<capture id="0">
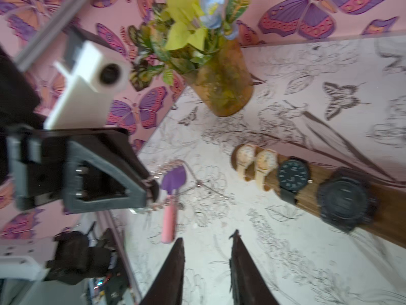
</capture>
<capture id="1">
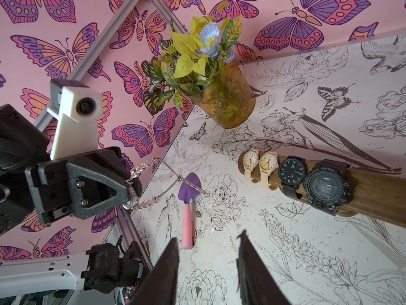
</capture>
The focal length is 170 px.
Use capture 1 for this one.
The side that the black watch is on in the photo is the right.
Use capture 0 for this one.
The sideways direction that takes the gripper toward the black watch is right.
